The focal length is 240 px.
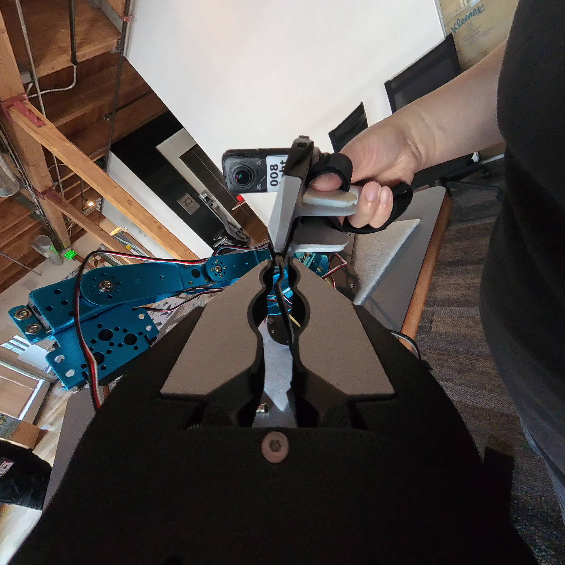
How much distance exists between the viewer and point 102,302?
149 mm

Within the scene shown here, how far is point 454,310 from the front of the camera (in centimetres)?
129.4

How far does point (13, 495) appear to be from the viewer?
6.622ft

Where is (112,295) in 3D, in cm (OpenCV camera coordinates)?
(-11.0, 0.9, 15.4)

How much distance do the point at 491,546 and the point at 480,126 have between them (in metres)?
0.30

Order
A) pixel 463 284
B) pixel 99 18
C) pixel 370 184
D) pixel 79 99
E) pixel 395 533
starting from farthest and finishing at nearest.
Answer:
1. pixel 79 99
2. pixel 99 18
3. pixel 463 284
4. pixel 370 184
5. pixel 395 533

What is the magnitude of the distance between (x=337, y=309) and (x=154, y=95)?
6.58 metres

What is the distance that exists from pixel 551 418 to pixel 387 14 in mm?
2472

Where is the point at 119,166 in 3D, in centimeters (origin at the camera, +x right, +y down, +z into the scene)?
(-338.5, -239.6, 491.7)

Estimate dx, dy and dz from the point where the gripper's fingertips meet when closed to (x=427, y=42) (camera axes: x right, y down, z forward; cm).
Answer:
(99.4, -163.4, 147.6)

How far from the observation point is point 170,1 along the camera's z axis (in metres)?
2.17

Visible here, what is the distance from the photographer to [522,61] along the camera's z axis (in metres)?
0.13

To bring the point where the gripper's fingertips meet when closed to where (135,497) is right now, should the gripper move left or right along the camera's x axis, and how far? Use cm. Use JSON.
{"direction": "left", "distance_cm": 2.6}

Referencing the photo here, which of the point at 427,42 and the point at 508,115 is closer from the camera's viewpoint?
the point at 508,115

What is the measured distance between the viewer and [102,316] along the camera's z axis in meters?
0.16

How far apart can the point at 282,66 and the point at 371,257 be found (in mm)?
2627

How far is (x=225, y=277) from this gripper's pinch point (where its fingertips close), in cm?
9.3

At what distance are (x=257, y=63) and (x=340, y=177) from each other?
2.84 metres

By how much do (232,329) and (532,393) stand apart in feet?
0.67

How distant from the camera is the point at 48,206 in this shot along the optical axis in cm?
448.0

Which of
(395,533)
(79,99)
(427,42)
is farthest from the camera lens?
(79,99)

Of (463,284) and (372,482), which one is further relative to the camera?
(463,284)

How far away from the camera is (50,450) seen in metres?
3.98

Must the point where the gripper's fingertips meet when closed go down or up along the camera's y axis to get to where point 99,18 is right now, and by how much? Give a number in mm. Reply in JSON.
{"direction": "up", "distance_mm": 2852}

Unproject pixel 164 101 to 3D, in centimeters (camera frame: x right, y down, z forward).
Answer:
(-151.5, -233.5, 305.5)

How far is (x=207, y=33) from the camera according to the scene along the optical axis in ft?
7.31

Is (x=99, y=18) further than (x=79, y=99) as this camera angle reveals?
No
